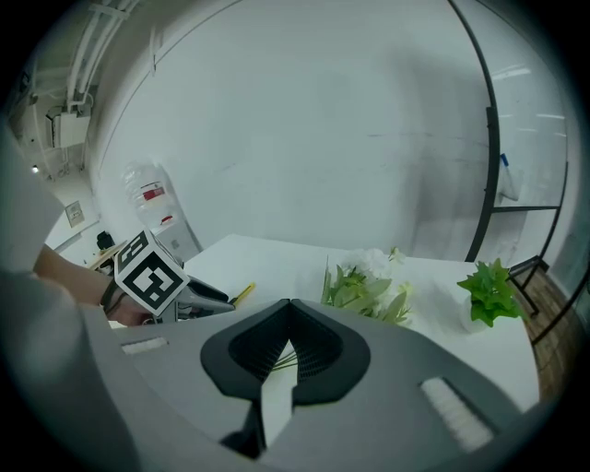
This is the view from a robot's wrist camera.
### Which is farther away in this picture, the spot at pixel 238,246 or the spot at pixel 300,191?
The spot at pixel 300,191, I'd say.

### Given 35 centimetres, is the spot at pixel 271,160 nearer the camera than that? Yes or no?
no

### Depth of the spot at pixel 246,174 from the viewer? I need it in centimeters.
Approximately 64.6 centimetres.

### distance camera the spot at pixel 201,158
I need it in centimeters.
Somewhere near 64.9 centimetres.

